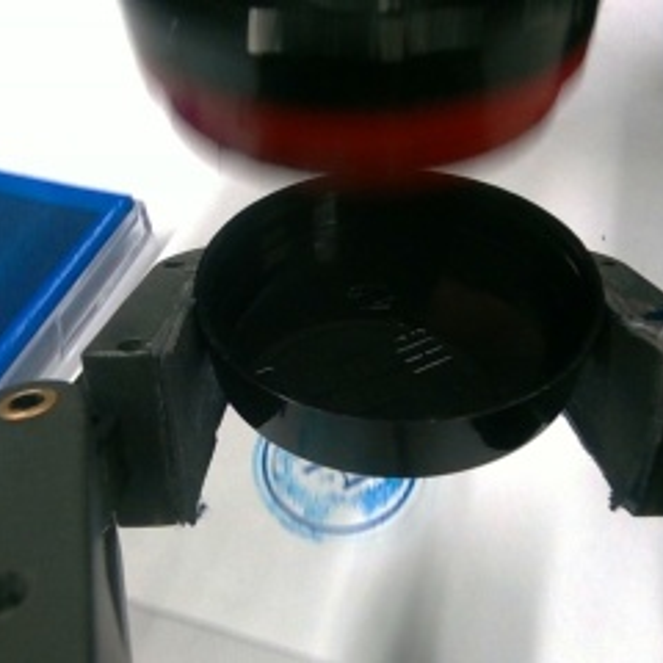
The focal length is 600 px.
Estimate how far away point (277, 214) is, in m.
0.10
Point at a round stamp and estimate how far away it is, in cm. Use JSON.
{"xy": [327, 504], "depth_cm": 14.7}
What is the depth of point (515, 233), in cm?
10.0
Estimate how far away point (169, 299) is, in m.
0.09
